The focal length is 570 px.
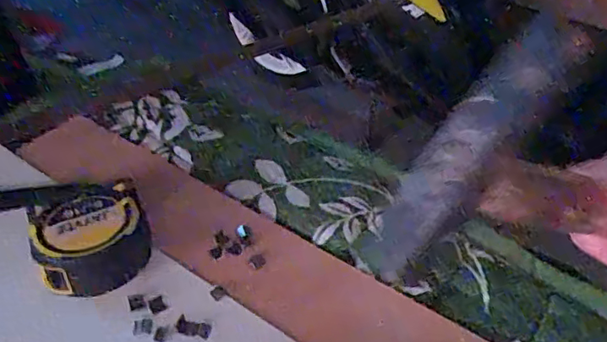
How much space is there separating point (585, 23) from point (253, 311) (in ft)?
0.954

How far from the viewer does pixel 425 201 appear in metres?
0.427

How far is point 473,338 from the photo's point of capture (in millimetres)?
344

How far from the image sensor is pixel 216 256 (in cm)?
37.9

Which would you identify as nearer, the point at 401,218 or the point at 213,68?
the point at 401,218

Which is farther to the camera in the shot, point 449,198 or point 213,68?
point 213,68

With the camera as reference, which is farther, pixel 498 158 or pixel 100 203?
pixel 498 158

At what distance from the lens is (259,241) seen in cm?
39.1

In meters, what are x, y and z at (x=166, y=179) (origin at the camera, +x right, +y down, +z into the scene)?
(-0.103, 0.006, 0.431)

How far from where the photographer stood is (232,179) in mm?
435

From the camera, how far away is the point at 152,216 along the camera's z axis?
1.291 feet

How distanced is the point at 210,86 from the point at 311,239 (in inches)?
8.16

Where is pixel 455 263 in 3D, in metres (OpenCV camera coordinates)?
(0.103, 0.063, 0.387)

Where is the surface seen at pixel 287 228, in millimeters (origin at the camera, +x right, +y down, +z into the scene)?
(-12, 40, 402)

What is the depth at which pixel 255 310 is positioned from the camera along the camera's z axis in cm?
34.8

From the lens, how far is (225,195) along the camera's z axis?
424mm

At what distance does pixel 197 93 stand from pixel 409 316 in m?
0.285

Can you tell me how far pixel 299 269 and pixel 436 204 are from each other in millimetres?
119

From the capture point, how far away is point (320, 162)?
448 mm

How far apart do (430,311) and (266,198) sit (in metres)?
0.142

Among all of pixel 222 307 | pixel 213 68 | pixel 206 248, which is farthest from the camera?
pixel 213 68

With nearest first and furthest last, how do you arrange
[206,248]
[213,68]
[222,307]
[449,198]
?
[222,307] < [206,248] < [449,198] < [213,68]

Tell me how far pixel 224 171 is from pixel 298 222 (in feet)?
0.248
